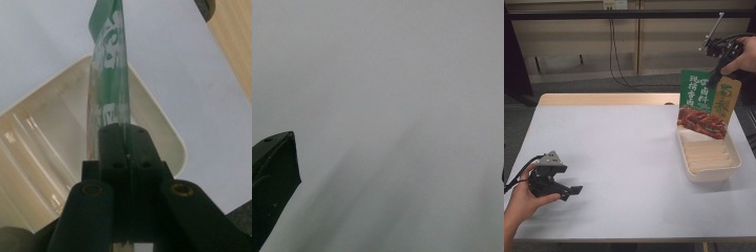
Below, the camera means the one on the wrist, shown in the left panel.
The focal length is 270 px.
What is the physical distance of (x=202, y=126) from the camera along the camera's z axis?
0.345m

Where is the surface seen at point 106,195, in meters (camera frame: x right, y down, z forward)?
(-0.005, 0.018, 0.072)

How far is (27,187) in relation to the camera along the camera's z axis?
1.030 feet

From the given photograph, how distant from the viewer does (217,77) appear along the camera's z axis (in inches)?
13.55

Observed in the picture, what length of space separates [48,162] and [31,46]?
137 millimetres

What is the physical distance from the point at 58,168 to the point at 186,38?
0.218 metres

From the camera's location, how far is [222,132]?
34.9 centimetres

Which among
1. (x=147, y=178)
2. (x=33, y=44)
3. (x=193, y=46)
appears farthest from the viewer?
(x=193, y=46)

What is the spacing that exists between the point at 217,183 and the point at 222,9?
0.220 m

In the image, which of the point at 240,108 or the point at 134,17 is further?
the point at 240,108

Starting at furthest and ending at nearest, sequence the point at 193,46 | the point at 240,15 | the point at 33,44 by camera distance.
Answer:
the point at 240,15 > the point at 193,46 > the point at 33,44

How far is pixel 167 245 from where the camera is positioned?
7.0 cm

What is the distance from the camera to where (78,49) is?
12.56 inches

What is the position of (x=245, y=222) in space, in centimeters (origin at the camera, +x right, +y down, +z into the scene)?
(47.2, 38.7, 113.7)

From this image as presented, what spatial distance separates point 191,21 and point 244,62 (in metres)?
0.091

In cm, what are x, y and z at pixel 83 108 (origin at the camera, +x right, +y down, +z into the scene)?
(-5.1, -2.0, 31.6)

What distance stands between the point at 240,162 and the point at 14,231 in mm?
340

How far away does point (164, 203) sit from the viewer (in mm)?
72

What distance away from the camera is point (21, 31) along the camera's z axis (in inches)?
12.14

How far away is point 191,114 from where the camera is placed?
342mm

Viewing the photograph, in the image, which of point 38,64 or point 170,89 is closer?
point 38,64

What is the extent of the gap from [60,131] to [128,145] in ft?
0.752
